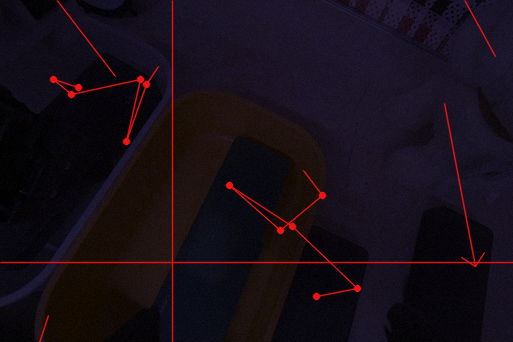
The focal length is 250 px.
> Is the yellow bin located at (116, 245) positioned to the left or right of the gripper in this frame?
left
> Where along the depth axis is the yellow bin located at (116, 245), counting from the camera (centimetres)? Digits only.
22.7
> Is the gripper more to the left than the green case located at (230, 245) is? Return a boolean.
false
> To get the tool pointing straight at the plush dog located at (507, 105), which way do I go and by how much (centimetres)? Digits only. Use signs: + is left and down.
(-17.5, -5.8)
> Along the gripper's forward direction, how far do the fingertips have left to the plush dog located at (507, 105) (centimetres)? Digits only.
12.9
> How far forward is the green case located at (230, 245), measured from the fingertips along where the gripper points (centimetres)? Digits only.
12.6
